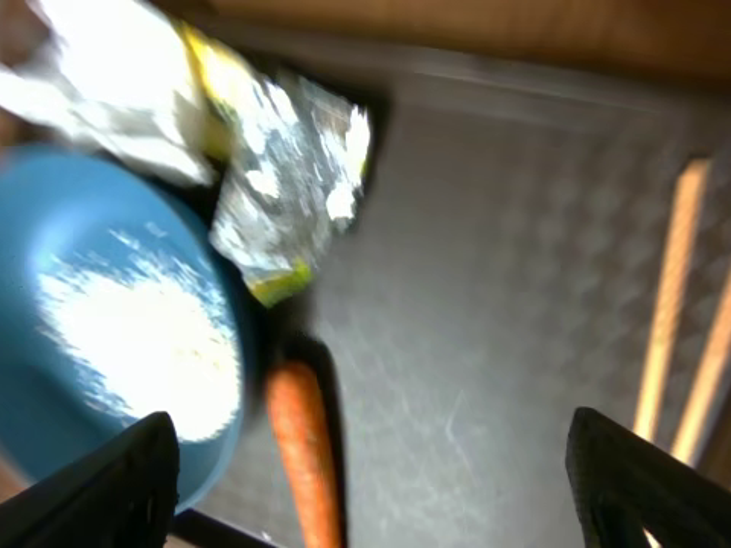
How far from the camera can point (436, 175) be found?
0.229 m

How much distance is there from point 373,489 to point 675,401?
0.155m

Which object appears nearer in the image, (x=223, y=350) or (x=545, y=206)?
(x=545, y=206)

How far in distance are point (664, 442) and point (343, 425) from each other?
0.153 m

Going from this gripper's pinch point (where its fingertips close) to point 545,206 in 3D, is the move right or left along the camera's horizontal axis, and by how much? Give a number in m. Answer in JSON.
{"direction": "right", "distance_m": 0.081}

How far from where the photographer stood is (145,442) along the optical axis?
0.267 feet

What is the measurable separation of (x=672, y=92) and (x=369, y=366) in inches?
7.13

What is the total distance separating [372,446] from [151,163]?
18.3cm

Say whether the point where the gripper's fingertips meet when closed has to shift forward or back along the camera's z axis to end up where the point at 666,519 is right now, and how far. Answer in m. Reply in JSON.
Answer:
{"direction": "back", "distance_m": 0.029}

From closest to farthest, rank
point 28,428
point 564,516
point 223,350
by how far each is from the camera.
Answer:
1. point 564,516
2. point 223,350
3. point 28,428

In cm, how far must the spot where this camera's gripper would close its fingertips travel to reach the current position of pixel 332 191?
15.2

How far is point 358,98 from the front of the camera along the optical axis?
0.765ft

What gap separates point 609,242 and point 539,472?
11.6 cm

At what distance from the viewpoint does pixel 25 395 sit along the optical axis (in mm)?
310

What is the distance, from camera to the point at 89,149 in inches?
9.27

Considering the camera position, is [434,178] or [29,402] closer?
[434,178]

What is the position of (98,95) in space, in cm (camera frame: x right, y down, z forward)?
(-13.4, -9.0, 24.5)

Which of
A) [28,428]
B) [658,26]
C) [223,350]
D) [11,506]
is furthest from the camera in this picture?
[28,428]

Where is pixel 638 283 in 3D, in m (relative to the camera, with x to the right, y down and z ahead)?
(0.118, 0.004, 0.212)

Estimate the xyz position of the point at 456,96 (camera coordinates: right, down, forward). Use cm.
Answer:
(4.0, -7.9, 22.0)

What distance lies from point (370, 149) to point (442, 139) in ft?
0.112

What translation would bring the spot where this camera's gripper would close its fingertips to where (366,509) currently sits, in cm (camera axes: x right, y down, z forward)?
(0.2, 9.6, 17.9)

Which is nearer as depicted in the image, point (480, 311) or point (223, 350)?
point (480, 311)

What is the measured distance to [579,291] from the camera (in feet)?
0.722

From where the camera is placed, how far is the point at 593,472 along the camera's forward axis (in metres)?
0.085

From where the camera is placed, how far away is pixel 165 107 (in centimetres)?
23.3

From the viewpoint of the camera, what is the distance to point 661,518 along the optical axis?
0.067 metres
